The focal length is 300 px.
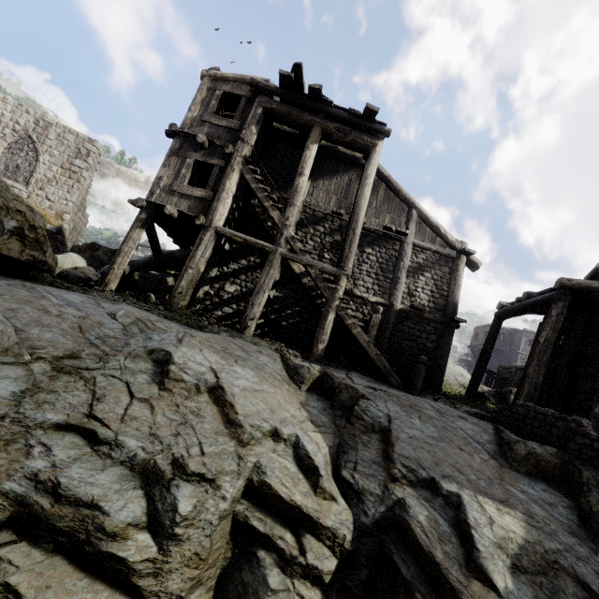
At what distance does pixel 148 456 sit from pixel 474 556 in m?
5.04

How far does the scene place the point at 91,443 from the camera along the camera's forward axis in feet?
13.8

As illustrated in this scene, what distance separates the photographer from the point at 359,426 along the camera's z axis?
7008 millimetres

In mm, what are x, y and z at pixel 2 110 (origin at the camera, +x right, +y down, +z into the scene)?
(-16139, -10242, 16266)

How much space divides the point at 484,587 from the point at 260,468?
11.6ft

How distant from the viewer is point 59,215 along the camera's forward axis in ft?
57.5

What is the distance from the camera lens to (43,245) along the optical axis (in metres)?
6.27

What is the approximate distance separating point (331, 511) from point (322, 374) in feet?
11.7

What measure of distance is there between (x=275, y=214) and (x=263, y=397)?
6374 millimetres

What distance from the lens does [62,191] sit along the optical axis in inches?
691

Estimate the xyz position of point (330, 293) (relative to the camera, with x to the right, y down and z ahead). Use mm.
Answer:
(1038, -201, 9914)

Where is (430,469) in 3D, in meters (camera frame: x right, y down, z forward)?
(2.49, 3.23, 5.70)

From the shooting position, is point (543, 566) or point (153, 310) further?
point (153, 310)

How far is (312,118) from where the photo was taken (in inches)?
418

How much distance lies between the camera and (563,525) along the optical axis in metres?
5.10

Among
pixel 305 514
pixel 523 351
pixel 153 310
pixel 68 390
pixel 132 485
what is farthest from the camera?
pixel 523 351

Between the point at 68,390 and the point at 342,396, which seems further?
the point at 342,396

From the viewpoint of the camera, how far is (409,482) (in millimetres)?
5598

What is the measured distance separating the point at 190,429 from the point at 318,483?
241cm

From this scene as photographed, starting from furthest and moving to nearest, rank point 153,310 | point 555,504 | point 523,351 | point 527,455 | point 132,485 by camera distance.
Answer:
point 523,351
point 153,310
point 527,455
point 555,504
point 132,485

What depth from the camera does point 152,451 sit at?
4.41m

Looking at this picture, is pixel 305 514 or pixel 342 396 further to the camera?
pixel 342 396

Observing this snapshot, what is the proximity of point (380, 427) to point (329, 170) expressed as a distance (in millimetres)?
10383
